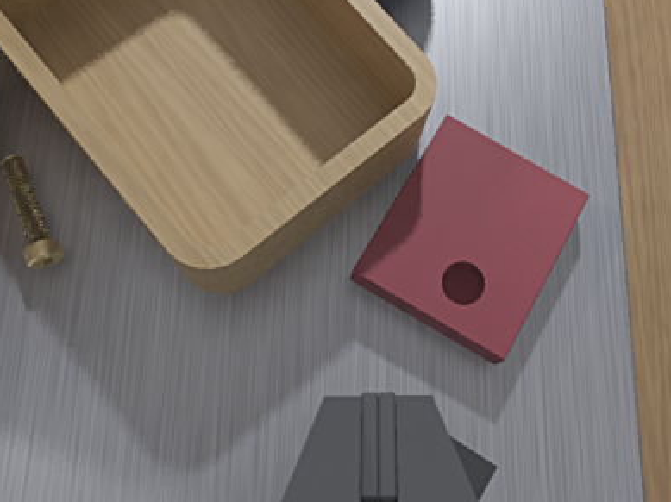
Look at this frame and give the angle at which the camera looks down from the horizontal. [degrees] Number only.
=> 76
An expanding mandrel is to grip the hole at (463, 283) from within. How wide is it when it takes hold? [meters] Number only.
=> 0.016
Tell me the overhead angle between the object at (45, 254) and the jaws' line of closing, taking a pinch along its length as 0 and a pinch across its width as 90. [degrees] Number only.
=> 67
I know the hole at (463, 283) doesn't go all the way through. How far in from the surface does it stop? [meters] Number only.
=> 0.011
